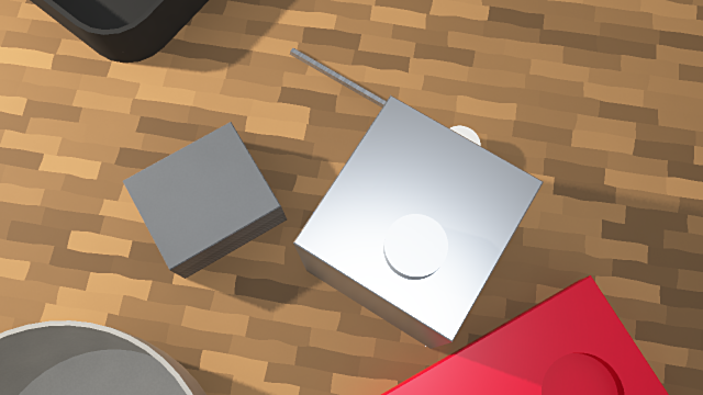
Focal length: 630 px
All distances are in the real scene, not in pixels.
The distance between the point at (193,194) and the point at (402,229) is 0.101 m.
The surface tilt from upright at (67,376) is 90°.
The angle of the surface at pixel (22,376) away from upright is 12°.
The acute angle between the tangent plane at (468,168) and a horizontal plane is 0°.
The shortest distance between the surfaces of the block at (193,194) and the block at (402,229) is 0.021 m.
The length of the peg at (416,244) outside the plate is 0.009 m.
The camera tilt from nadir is 15°.
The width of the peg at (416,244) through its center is 0.022 m.
